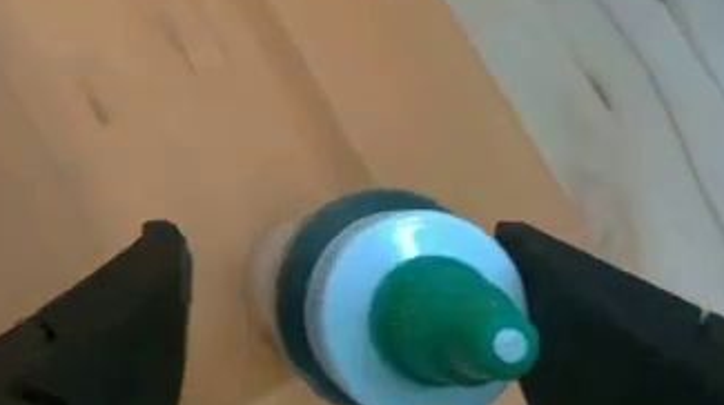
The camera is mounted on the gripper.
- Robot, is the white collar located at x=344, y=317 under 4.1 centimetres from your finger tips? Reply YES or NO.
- YES
